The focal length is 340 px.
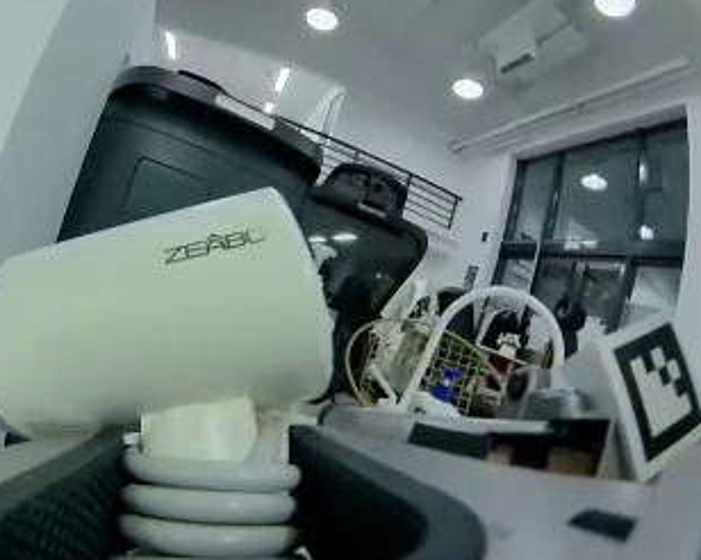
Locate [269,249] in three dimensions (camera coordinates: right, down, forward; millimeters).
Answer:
(-19, -8, 83)

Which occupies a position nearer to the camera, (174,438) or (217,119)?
(174,438)

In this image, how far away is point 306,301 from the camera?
0.085 m

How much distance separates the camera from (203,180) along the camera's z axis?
0.616m

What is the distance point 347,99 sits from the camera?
604.7cm

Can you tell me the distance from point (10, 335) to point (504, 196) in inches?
294.51

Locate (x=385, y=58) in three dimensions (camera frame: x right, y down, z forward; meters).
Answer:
(0.832, -3.700, 5.484)

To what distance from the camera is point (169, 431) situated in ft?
0.244

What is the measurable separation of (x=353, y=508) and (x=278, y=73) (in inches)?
261.85

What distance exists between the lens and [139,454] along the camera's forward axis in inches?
2.77

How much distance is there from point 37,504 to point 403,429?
5.49 inches

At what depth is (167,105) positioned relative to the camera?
1.756 ft

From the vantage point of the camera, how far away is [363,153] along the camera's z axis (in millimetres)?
6100

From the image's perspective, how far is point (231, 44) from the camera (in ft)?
16.564

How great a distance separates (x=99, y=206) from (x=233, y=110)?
32.1cm

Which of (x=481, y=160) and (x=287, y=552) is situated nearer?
(x=287, y=552)

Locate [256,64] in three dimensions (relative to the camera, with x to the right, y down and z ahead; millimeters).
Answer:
(-1404, -3818, 5300)

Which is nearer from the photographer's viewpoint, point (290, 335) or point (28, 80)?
point (290, 335)

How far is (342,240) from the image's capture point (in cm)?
120.1

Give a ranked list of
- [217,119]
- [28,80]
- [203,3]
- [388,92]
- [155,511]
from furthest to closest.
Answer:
[388,92], [203,3], [217,119], [28,80], [155,511]

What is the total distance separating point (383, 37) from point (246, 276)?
6.370 metres

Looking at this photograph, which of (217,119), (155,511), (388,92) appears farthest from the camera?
(388,92)

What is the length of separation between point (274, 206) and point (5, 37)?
0.451m
